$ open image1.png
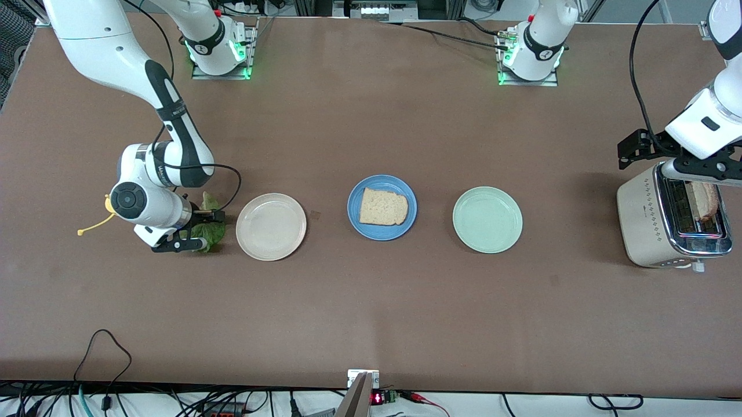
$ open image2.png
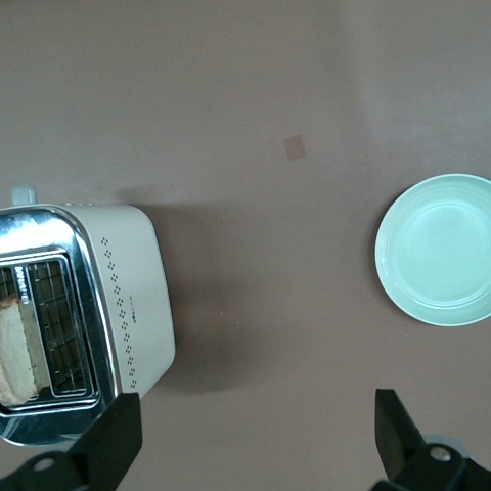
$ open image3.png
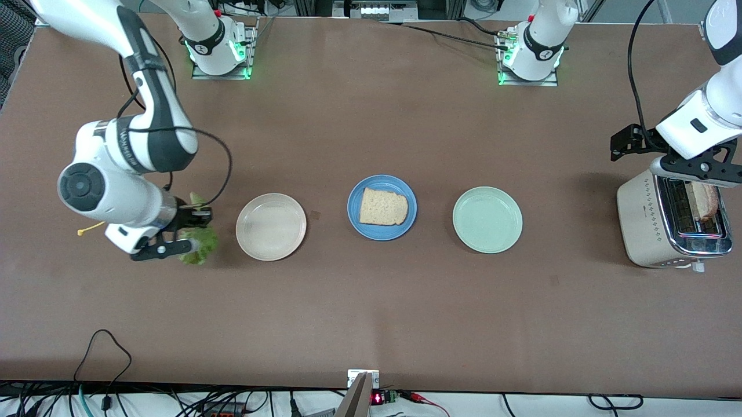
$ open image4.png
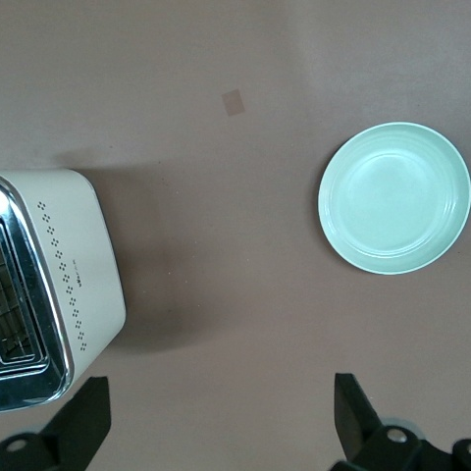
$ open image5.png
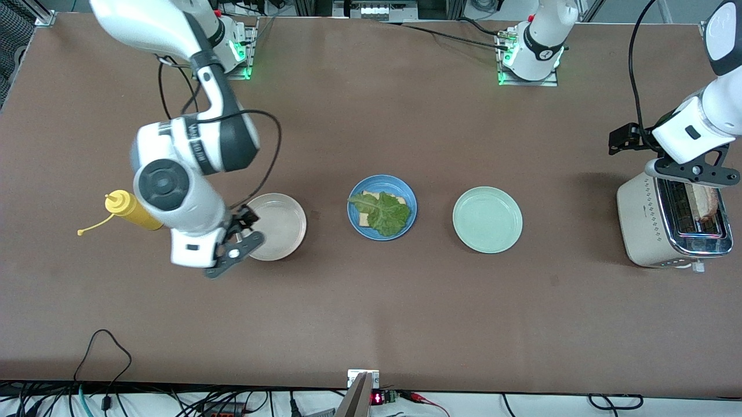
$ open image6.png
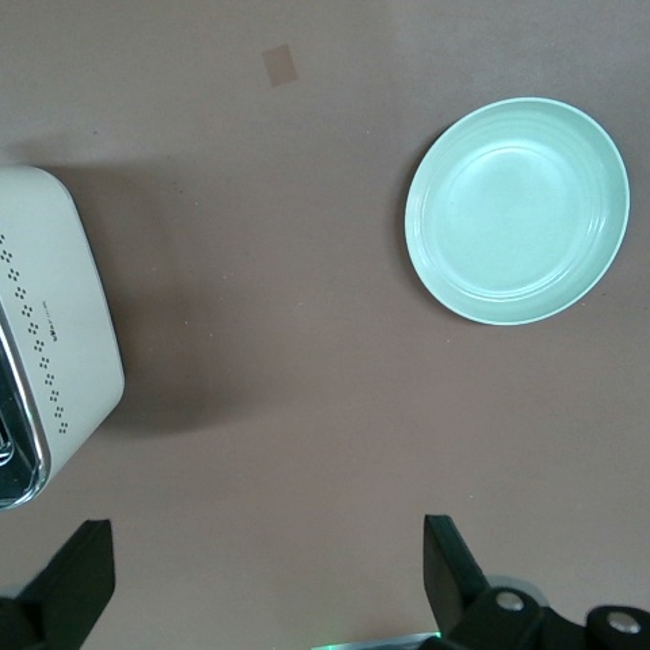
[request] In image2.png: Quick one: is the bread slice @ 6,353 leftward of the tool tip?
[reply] yes
